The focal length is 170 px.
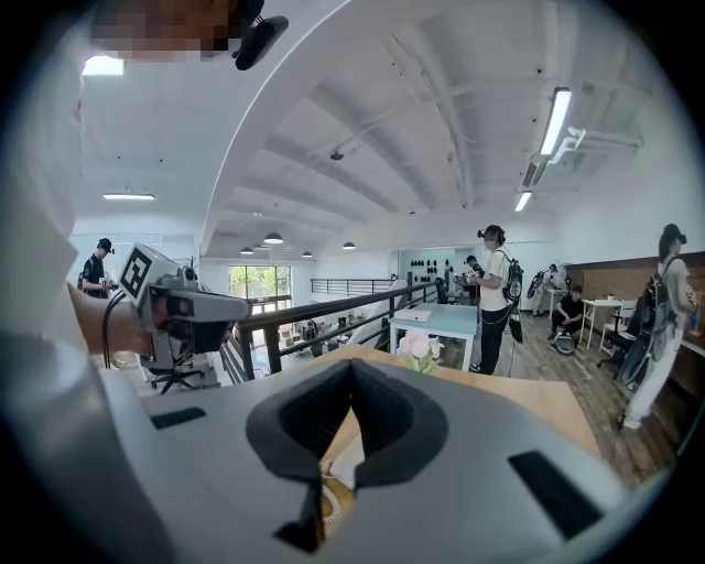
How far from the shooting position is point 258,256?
20.317ft

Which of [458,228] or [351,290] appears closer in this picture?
[458,228]

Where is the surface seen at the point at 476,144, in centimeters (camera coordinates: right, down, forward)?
(218.0, -234.3, 203.3)

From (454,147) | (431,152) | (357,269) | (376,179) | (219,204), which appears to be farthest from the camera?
(357,269)

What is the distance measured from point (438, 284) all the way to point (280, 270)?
619.6 cm

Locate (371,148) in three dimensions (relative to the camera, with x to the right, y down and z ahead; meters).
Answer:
(0.342, -2.309, 2.505)

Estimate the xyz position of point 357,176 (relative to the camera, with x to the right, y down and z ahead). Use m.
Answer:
(0.127, -2.615, 3.908)

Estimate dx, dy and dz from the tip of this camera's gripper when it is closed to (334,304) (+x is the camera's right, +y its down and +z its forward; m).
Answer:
(-0.122, 0.137, 1.053)

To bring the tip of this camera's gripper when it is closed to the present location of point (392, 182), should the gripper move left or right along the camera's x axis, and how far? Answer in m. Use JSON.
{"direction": "right", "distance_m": 1.099}

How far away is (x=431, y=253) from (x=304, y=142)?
5.722 metres

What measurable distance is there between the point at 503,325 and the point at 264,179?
5.183m

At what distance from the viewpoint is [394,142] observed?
8.301 ft

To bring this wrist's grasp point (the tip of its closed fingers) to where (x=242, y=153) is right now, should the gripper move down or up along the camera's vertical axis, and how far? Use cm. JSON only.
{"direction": "up", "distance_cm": 100.1}

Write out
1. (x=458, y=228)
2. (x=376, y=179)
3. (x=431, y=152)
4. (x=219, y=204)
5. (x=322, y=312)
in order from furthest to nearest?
1. (x=458, y=228)
2. (x=376, y=179)
3. (x=431, y=152)
4. (x=219, y=204)
5. (x=322, y=312)

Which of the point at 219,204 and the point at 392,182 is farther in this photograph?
the point at 392,182

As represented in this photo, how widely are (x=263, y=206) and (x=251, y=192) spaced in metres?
0.891

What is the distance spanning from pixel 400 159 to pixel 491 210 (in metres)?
3.577

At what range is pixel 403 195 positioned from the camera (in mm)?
4803

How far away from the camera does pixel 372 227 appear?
21.953 feet

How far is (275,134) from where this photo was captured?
2.202 m

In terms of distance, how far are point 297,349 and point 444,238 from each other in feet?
19.938

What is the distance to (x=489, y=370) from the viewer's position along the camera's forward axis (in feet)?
4.658

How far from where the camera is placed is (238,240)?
225.78 inches

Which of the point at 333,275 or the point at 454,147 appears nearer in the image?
the point at 454,147

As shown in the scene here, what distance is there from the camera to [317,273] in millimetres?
7286

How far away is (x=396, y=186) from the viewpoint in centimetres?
432.6

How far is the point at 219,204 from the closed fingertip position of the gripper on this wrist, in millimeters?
2523
